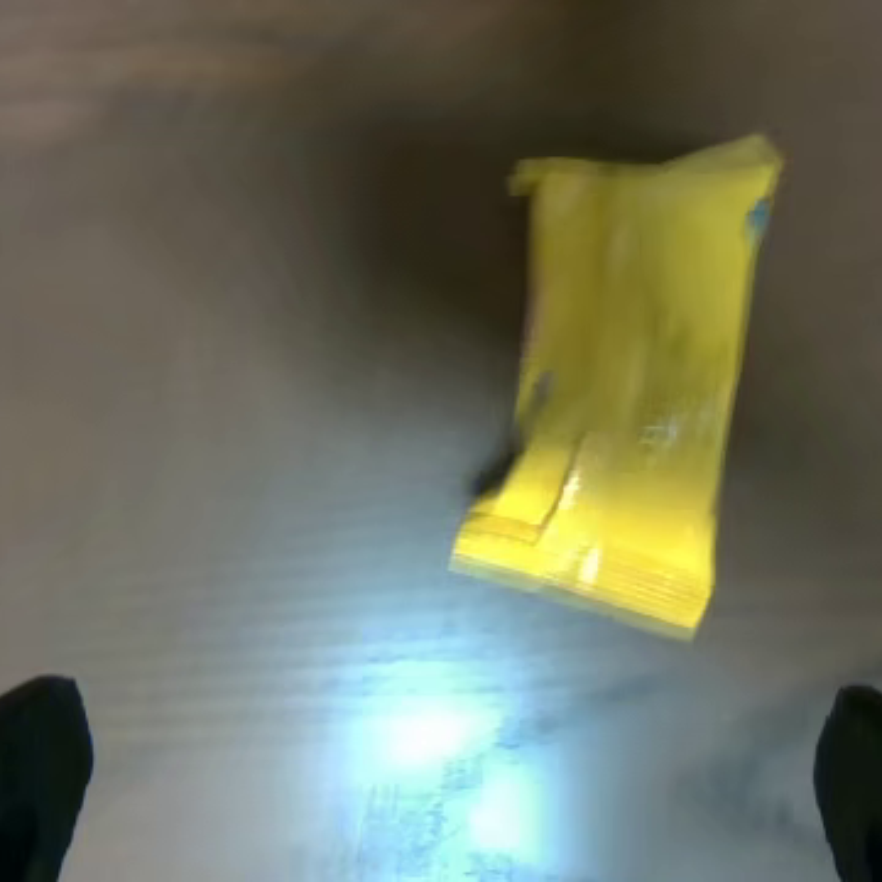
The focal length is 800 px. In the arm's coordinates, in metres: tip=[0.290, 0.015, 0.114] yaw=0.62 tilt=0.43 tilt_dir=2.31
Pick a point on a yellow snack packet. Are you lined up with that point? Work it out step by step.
Yellow snack packet: at (591, 530)
Spot straight below the gripper: (467, 567)
Offset right in the image ≈ 0.030 m
Offset up in the image ≈ 0.011 m
Image right, in the arm's axes = (cos(yaw), sin(yaw)) = (cos(0.62), sin(0.62)) = (0.814, 0.581)
Image up, in the arm's axes = (-sin(yaw), cos(yaw)) = (-0.581, 0.814)
Move = offset right × image right + offset up × image up = 0.030 × (0.814, 0.581) + 0.011 × (-0.581, 0.814) = (0.018, 0.026) m
New position = tip + move = (0.290, 0.015) + (0.018, 0.026) = (0.308, 0.041) m
Distance to move = √(0.018² + 0.026²) = 0.032 m
Lined up (within 0.02 m)? 0.032 ≥ 0.02, so no
